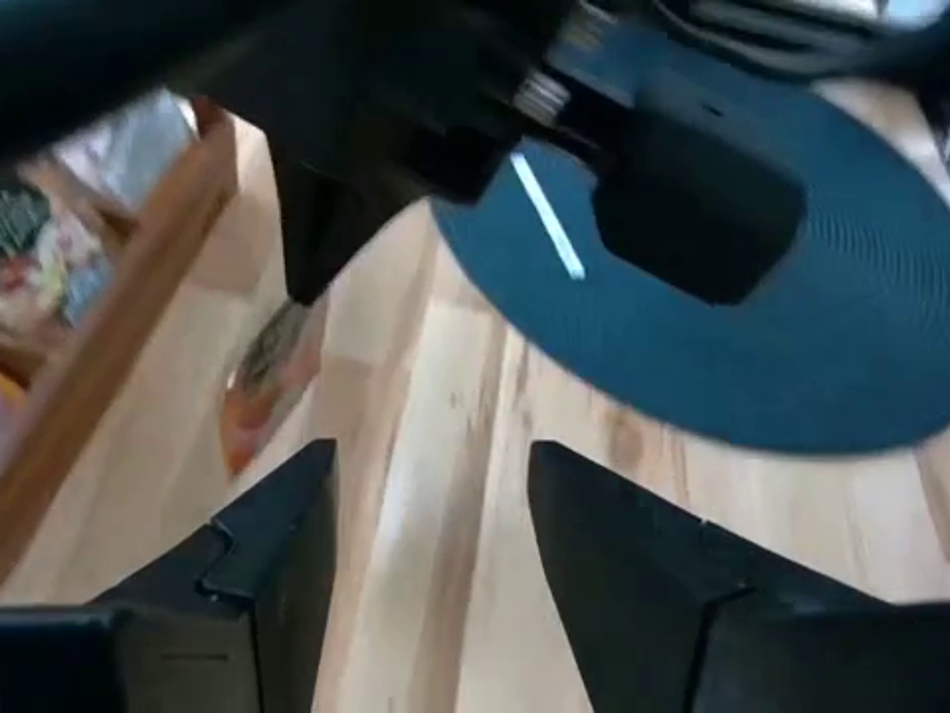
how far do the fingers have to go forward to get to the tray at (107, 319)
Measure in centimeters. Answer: 14.9 cm along the approach axis.
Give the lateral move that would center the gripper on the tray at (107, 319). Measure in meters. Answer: 0.122 m left, approximately.
